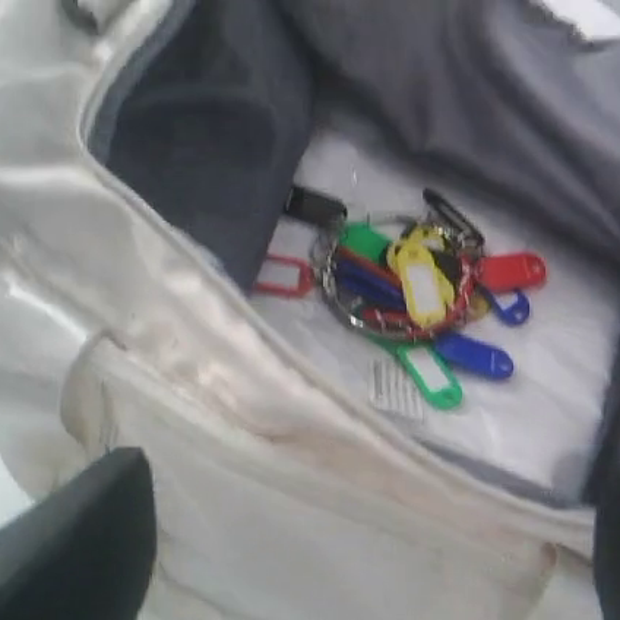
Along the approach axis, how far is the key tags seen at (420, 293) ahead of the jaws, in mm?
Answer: About 277 mm, forward only.
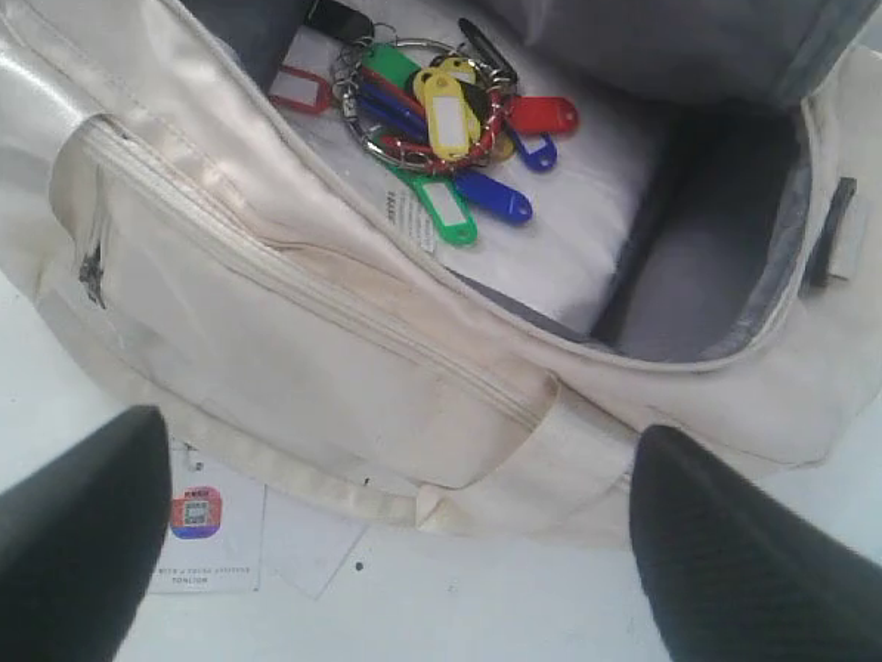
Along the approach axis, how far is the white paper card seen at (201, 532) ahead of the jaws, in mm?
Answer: About 211 mm, forward only.
